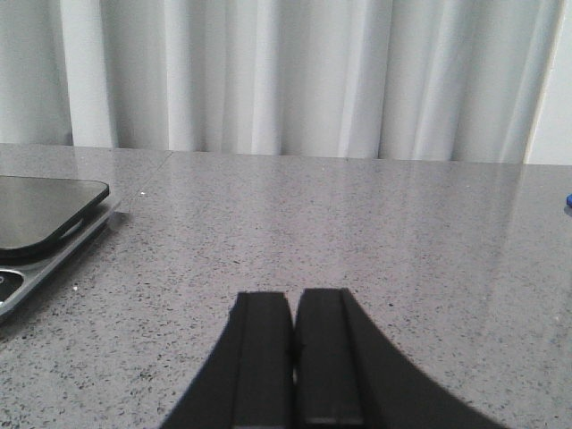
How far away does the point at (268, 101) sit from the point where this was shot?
About 67.9 cm from the camera.
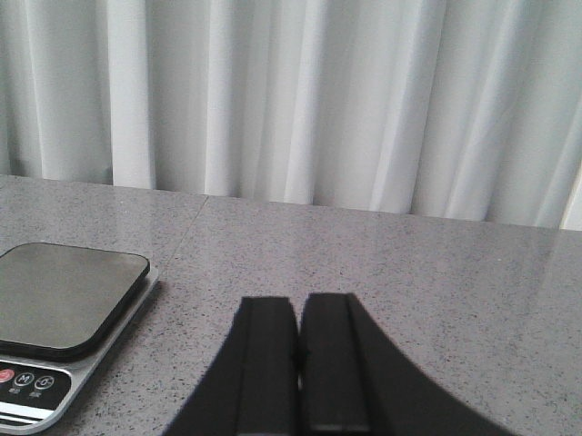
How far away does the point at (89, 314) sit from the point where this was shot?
About 36.0 cm from the camera.
